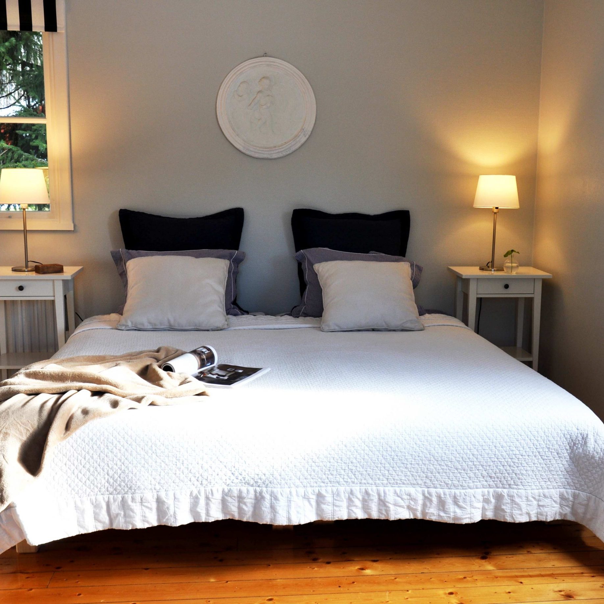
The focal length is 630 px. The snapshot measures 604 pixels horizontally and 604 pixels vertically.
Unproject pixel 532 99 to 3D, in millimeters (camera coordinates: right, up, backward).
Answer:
(1419, 1249, -3908)

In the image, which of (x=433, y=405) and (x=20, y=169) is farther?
(x=20, y=169)

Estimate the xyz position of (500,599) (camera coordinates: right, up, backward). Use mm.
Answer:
(599, -899, -1912)

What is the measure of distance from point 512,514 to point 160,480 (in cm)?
113

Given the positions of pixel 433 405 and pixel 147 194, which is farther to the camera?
pixel 147 194

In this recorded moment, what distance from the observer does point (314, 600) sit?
6.22 feet

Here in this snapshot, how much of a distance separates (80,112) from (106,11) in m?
0.59

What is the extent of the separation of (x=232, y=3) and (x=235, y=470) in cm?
285

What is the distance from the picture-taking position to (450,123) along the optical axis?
12.7 feet

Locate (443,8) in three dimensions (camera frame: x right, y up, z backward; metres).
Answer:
(0.85, 1.75, -3.78)

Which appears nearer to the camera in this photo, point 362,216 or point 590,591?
point 590,591

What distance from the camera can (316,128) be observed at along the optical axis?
12.5ft

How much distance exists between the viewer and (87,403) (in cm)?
204

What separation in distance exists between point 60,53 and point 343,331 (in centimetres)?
229

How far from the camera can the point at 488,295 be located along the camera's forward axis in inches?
143

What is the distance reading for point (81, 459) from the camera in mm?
1924

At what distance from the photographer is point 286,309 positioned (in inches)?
156

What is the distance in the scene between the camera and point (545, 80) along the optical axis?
12.6 ft

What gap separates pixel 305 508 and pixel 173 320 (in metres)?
1.42

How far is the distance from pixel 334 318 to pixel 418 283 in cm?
76

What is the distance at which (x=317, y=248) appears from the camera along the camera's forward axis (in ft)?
11.8
